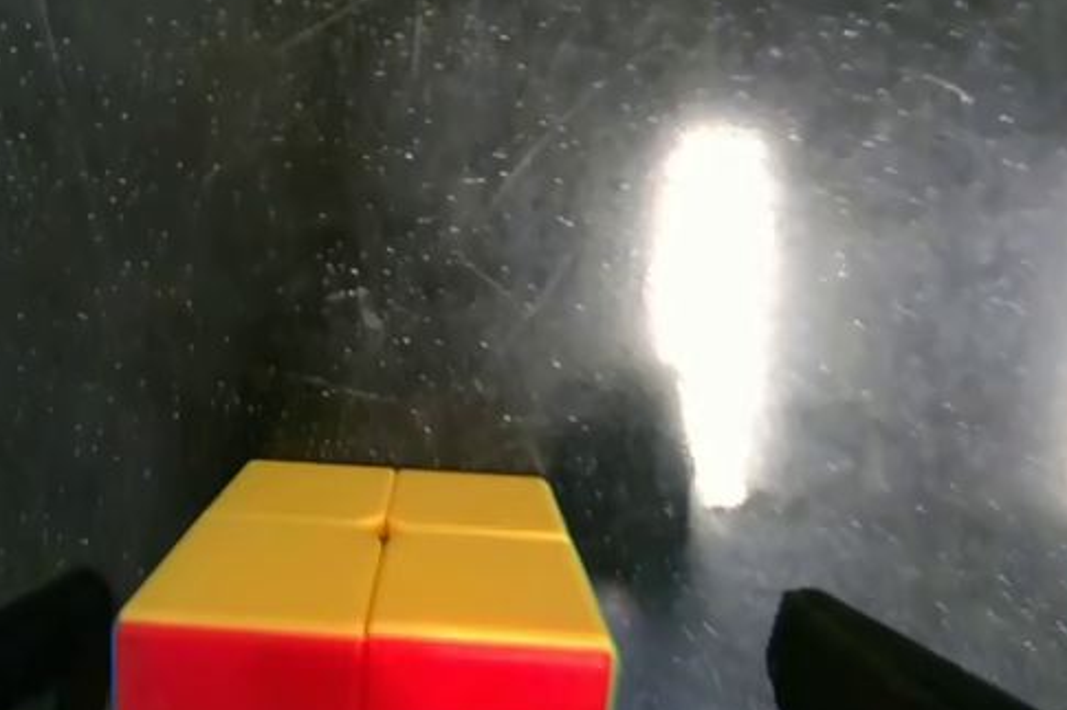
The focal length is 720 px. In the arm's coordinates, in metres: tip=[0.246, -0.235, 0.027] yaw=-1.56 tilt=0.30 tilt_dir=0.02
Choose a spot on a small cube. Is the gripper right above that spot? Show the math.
Small cube: at (240, 627)
Going straight down, the gripper lands at: (455, 588)
Offset right in the image: about -0.022 m
Offset up in the image: about 0.010 m, ignoring height (the point only appears below the landing spot because of the viewpoint)
Image right, in the arm's axes = (cos(yaw), sin(yaw)) = (cos(-1.56), sin(-1.56)) = (0.011, -1.000)
Image up, in the arm's axes = (-sin(yaw), cos(yaw)) = (1.000, 0.011)
Move = offset right * image right + offset up * image up = -0.022 * (0.011, -1.000) + 0.010 * (1.000, 0.011) = (0.010, 0.022) m
New position = tip + move = (0.246, -0.235) + (0.010, 0.022) = (0.256, -0.213) m
Length of the move = sqrt(0.010^2 + 0.022^2) = 0.024 m
Lined up (within 0.02 m)? 0.024 >= 0.02, so no
